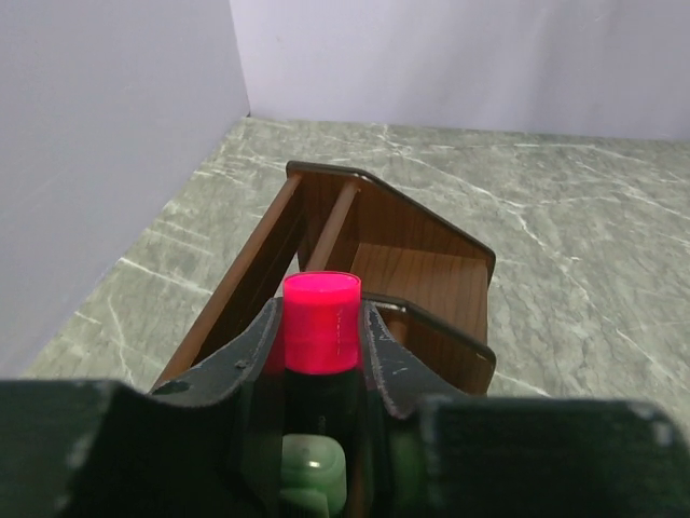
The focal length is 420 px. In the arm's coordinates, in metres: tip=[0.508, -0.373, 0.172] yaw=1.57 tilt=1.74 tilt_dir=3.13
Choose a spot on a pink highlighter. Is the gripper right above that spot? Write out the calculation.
Pink highlighter: at (321, 301)
Going straight down, the gripper lands at: (326, 311)
Offset right in the image ≈ 0.000 m
Offset up in the image ≈ -0.008 m (measured in the arm's xy plane; from this camera angle, the point appears above the landing spot)
Image right, in the arm's axes = (cos(yaw), sin(yaw)) = (cos(1.57), sin(1.57)) = (0.001, 1.000)
Image up, in the arm's axes = (-sin(yaw), cos(yaw)) = (-1.000, 0.001)
Move = offset right * image right + offset up * image up = 0.000 * (0.001, 1.000) + (-0.008) * (-1.000, 0.001) = (0.008, 0.000) m
Target = tip + move = (0.508, -0.373) + (0.008, 0.000) = (0.516, -0.373) m
Distance to move = sqrt(0.008^2 + 0.000^2) = 0.008 m
Lined up (within 0.02 m)? 0.008 < 0.02, so yes
